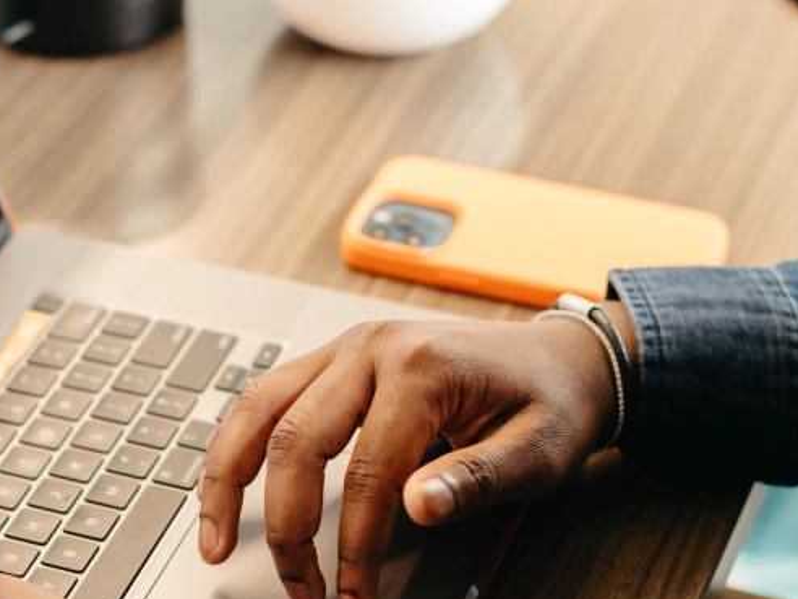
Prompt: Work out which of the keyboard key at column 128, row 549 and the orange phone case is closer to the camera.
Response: keyboard key

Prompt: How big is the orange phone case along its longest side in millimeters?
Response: 152

